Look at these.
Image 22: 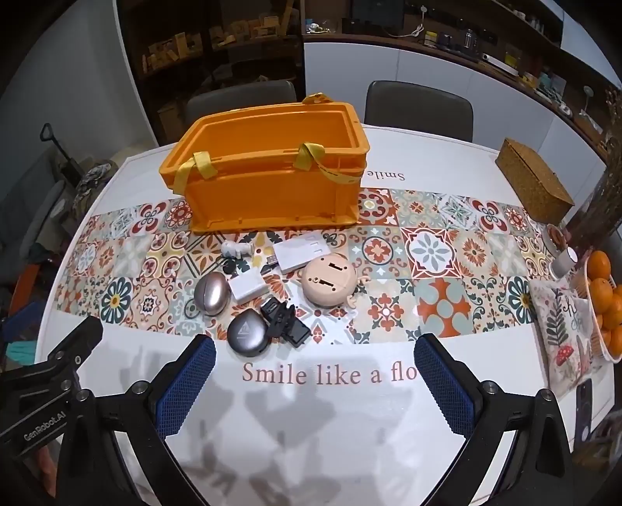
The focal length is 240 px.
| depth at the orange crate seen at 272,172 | 28.8 cm |
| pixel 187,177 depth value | 27.1 cm |
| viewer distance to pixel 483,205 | 42.3 cm |
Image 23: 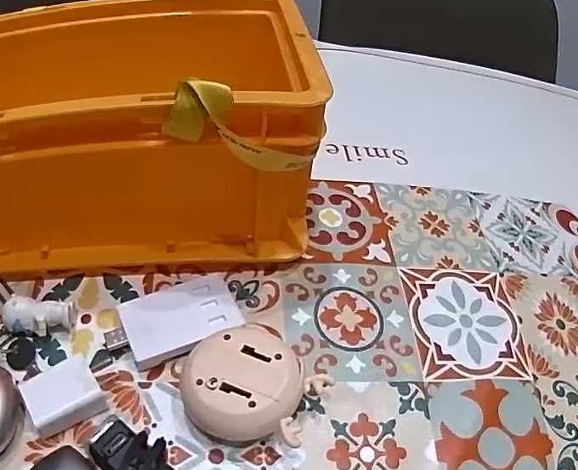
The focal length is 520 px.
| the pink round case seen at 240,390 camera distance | 27.9 cm |
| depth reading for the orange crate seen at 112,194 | 33.0 cm |
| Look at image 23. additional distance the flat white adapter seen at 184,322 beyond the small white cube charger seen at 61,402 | 5.6 cm |
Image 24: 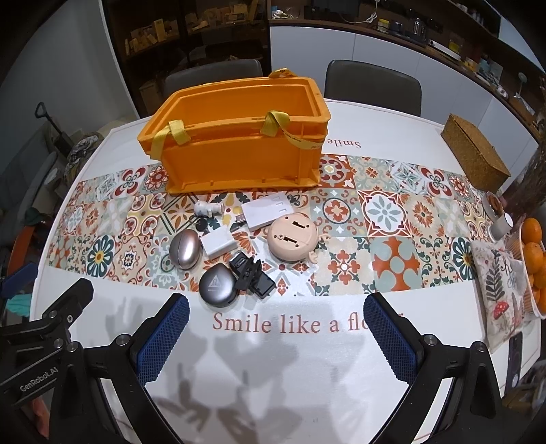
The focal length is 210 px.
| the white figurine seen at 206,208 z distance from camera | 33.0 cm |
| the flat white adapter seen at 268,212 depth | 32.9 cm |
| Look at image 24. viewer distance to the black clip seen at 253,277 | 26.4 cm |
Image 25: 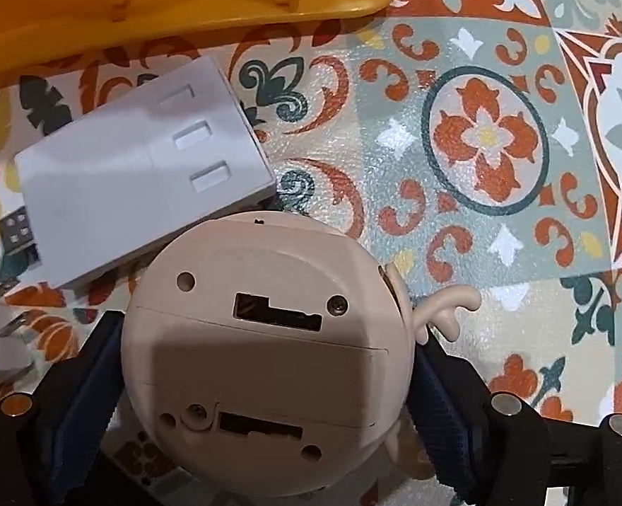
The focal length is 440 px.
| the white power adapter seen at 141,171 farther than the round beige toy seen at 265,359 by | 2.8 cm |
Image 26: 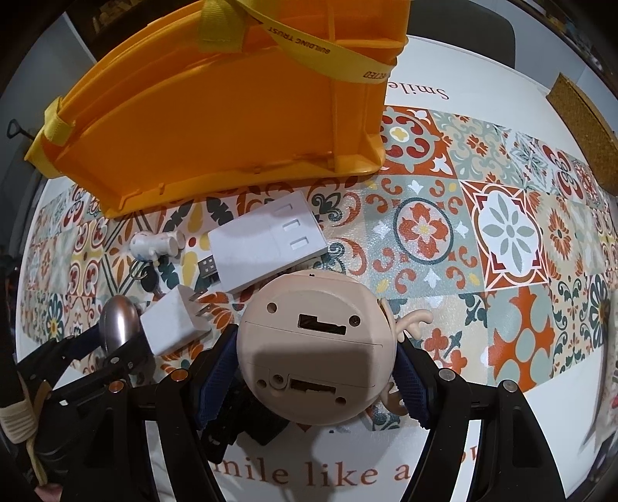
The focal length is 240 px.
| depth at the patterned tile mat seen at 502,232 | 15.7 cm |
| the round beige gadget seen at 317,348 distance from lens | 8.6 cm |
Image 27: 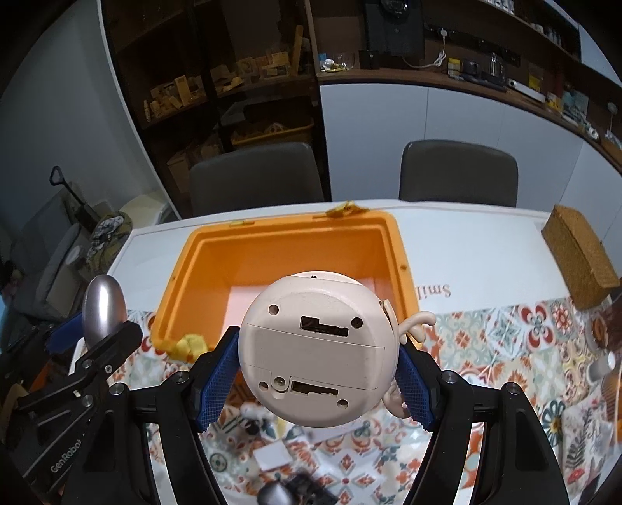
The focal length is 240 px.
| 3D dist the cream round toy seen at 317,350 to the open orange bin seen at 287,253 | 27.0 cm |
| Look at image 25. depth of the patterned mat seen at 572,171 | 13.8 cm |
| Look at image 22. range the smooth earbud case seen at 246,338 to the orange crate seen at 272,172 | 20.9 cm |
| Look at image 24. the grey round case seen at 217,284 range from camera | 26.4 cm |
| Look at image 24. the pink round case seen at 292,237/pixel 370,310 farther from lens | The pink round case seen at 292,237 |
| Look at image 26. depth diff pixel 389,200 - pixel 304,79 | 7.8 cm |
